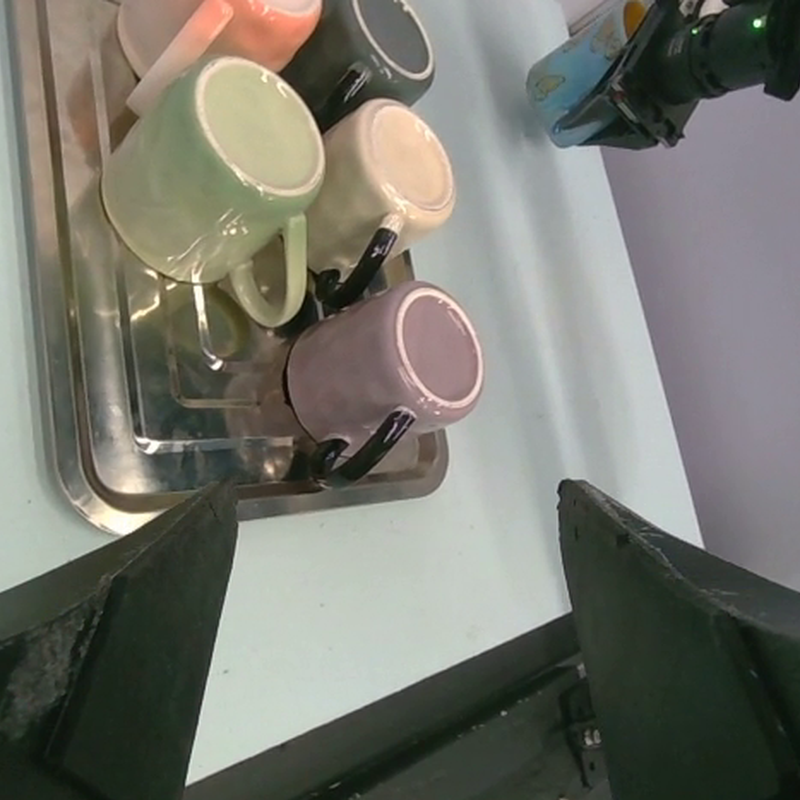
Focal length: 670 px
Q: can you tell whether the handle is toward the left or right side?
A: left
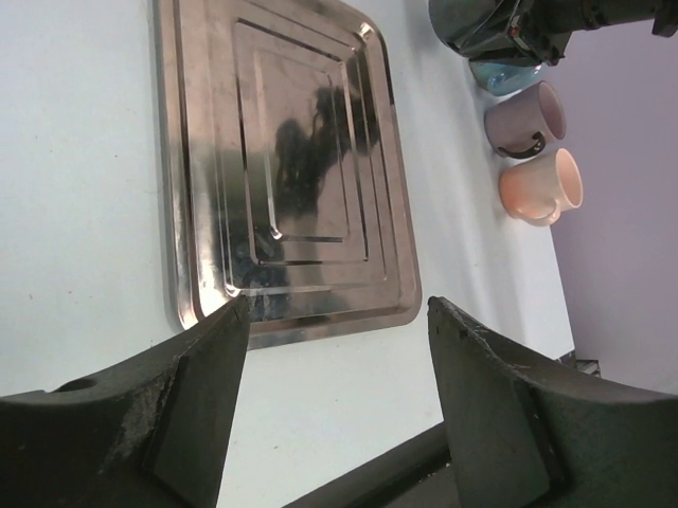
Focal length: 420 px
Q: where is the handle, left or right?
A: right
